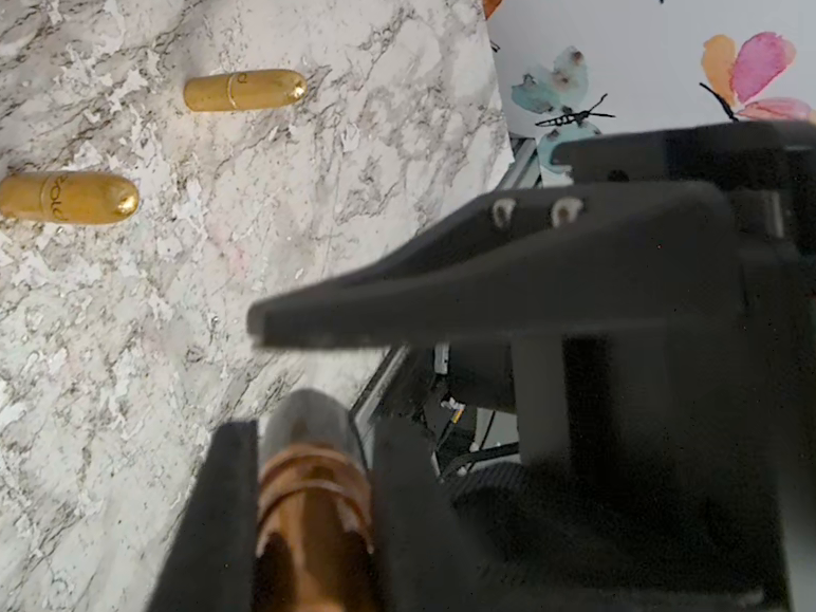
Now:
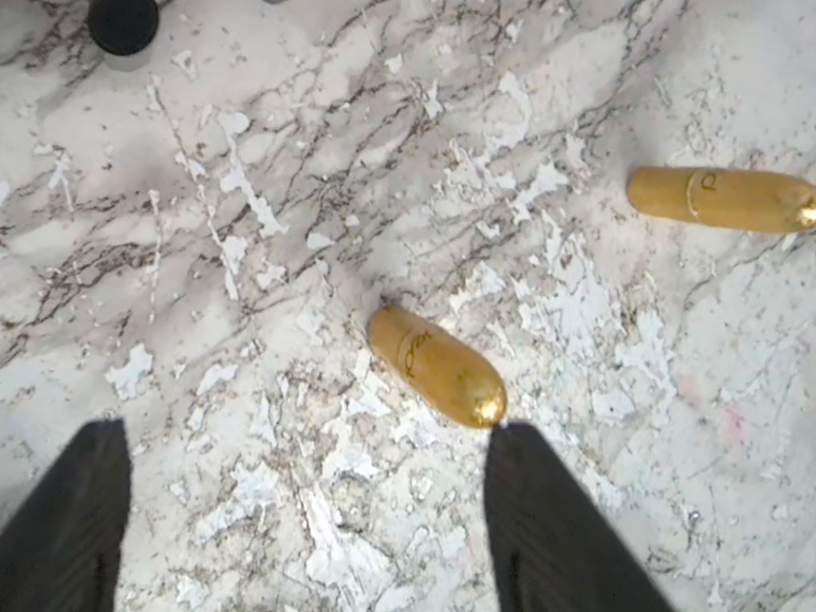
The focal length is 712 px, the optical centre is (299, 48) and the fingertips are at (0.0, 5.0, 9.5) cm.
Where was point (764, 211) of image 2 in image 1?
[274, 93]
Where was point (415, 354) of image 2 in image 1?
[60, 187]
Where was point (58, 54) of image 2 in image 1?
out of view
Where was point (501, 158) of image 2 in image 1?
[103, 62]
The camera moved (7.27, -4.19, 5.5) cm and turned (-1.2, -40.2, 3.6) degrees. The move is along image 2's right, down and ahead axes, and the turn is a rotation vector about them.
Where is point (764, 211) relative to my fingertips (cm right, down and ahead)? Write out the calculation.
Same point in image 1: (274, 93)
Lens distortion: small
Corrected for the turn = (274, 93) rotated by (1.2, 40.2, -3.6) degrees = (862, 70)
Disparity in y = 70 − 211 = -141 px
Pixels from centre = 70 − 48 = 22 px
Depth = (focal length × move down − pixels from centre × move ahead) ÷ disparity = (712 × (-4.19) − 22 × 5.5) ÷ (-141) = (-2983.28 − 121) ÷ (-141) = -3104.28 ÷ (-141) = 22.0 cm
Right of the camera ≈ 14.4 cm
Down from the camera ≈ 4.7 cm
Offset = (right, down, depth) − fingertips = (14.4, 4.7, 22.0) − (0.0, 5.0, 9.5) = (14.4, -0.3, 12.5) cm
Between the fingers? no
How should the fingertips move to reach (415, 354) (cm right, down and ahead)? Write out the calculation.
Same point in image 1: (60, 187)
Lens distortion: small
Corrected for the turn = (60, 187) rotated by (1.2, 40.2, -3.6) degrees = (590, 173)
Disparity in y = 173 − 354 = -181 px
Pixels from centre = 173 − 48 = 125 px
Depth = (focal length × move down − pixels from centre × move ahead) ÷ disparity = (712 × (-4.19) − 125 × 5.5) ÷ (-181) = (-2983.28 − 687.5) ÷ (-181) = -3670.78 ÷ (-181) = 20.3 cm
Right of the camera ≈ 3.3 cm
Down from the camera ≈ 8.2 cm
Offset = (right, down, depth) − fingertips = (3.3, 8.2, 20.3) − (0.0, 5.0, 9.5) = (3.3, 3.2, 10.8) cm
Between the fingers? no
